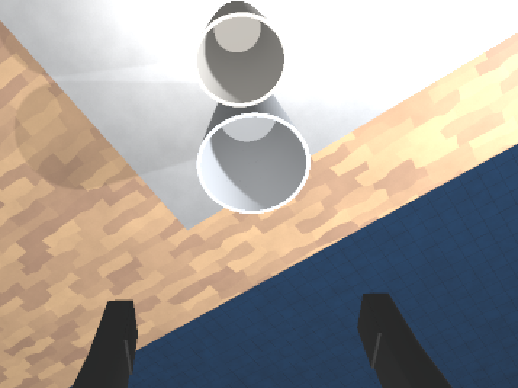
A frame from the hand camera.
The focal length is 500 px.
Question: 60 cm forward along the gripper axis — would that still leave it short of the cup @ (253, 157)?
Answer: No

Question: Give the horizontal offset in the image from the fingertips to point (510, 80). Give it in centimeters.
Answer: Around 27.8 cm to the right.

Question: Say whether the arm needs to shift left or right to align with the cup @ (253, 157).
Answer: That's right.

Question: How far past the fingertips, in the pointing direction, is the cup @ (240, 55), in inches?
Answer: 13.6 in along the approach axis.

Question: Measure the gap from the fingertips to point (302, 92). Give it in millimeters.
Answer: Close to 370 mm.

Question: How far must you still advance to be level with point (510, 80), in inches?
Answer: That'd be 13.6 in.

